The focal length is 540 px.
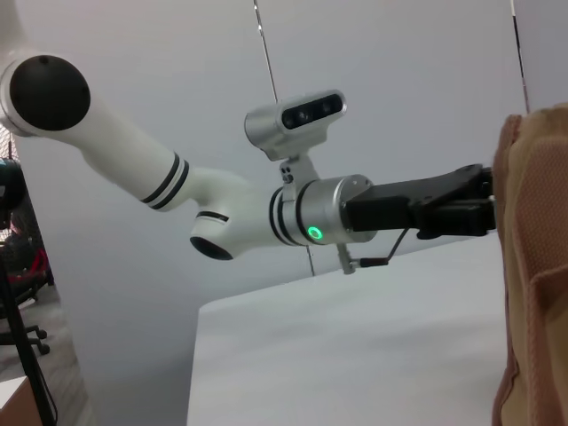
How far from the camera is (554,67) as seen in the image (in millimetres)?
831

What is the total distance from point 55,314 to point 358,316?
4.304 metres

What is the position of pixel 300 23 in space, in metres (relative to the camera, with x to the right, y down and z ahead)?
(0.016, -0.291, 0.823)

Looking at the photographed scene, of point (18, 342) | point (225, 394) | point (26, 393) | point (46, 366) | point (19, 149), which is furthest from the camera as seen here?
point (46, 366)

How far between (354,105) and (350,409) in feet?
1.737

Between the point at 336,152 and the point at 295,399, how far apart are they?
466mm

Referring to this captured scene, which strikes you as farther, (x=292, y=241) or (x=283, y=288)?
(x=283, y=288)

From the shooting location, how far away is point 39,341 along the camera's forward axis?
359.5 cm

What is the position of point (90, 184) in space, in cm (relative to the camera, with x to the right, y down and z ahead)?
(-29.6, -4.5, 80.1)

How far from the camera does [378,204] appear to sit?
0.439m

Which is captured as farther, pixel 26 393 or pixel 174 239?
pixel 26 393

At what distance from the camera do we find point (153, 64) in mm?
796

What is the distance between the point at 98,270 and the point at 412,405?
0.553 m

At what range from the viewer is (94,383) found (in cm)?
84.0

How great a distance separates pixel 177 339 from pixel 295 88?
17.08 inches

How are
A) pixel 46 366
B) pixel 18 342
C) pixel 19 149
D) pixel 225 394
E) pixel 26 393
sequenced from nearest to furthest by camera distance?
pixel 225 394 < pixel 19 149 < pixel 26 393 < pixel 18 342 < pixel 46 366

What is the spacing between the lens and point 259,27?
81.4 cm

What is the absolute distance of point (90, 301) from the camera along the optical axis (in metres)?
0.823

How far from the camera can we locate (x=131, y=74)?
2.599 ft

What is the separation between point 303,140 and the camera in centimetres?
47.9

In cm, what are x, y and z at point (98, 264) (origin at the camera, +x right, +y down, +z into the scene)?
(-29.0, 7.5, 81.7)

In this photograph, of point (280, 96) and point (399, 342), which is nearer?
point (399, 342)

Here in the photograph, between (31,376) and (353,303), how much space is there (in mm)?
1228
